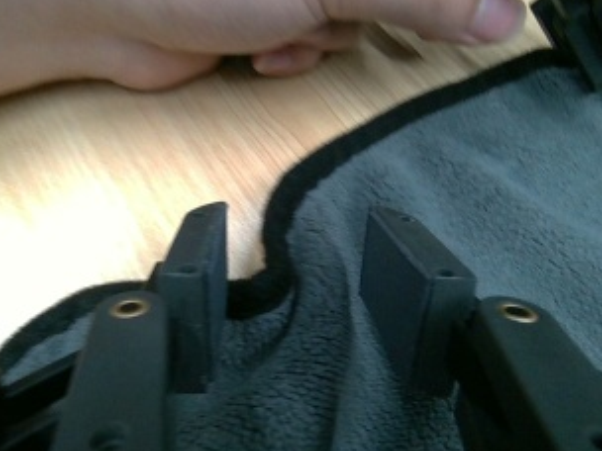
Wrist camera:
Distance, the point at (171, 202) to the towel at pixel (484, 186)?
105 millimeters

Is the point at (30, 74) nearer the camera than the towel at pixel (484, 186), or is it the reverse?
the point at (30, 74)

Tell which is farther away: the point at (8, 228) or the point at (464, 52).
the point at (464, 52)

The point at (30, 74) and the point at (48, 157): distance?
27 millimeters

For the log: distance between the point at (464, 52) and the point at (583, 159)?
67 millimeters

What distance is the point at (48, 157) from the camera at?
130 millimeters

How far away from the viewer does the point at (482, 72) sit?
177 millimeters

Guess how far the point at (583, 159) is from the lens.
167 millimeters

